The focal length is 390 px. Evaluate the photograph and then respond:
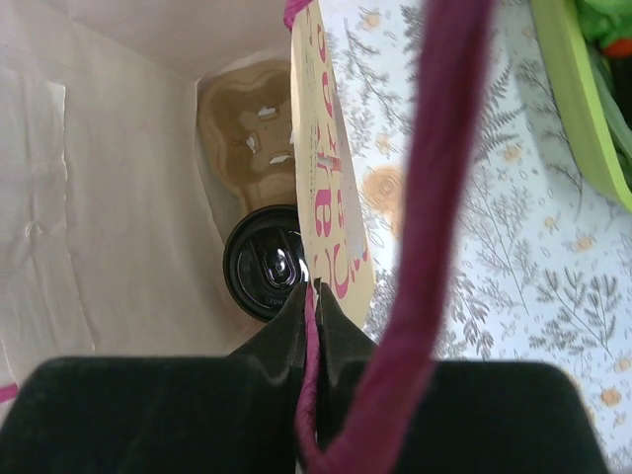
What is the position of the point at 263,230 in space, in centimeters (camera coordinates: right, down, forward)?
(-2.6, -0.5, 18.8)

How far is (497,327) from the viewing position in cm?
39.4

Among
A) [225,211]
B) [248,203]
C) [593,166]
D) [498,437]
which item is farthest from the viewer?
[593,166]

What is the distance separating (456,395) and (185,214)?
23.8cm

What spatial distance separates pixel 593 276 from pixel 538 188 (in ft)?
0.352

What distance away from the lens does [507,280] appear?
38.5 cm

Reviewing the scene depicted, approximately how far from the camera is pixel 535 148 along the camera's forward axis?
14.30 inches

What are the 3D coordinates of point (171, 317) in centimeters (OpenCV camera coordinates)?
(-8.6, 4.5, 23.0)

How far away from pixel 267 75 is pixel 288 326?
19.0cm

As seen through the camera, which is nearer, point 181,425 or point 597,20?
point 181,425

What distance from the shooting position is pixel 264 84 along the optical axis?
242 mm

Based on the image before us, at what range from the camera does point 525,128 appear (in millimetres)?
360

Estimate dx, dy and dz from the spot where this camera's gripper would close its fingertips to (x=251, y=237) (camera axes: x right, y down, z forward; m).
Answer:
(-0.030, -0.021, 0.040)

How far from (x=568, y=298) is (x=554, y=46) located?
9.31 inches

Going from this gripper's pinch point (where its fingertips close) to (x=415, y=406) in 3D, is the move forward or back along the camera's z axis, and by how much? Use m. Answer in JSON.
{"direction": "back", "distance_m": 0.117}

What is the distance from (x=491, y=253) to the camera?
0.381m

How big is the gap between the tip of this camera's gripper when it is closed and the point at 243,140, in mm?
135

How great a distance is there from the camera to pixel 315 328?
0.324 ft

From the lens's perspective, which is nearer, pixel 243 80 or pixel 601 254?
pixel 243 80

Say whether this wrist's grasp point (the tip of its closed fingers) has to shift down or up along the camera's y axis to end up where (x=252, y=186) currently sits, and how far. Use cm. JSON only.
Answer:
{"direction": "up", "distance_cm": 5.4}

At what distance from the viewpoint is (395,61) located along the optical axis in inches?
13.90

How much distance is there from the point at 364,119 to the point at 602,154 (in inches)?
7.55

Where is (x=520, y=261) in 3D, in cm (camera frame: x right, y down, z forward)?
(20.2, 2.0, 38.2)

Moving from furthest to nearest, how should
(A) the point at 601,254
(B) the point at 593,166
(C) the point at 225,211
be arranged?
(A) the point at 601,254, (B) the point at 593,166, (C) the point at 225,211

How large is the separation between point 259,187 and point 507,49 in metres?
0.274

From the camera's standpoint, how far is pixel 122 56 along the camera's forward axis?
22.1 cm
